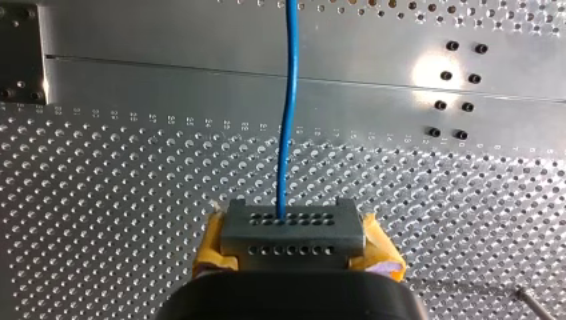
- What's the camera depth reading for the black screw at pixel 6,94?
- The black screw at pixel 6,94 sits about 42.0 cm away.
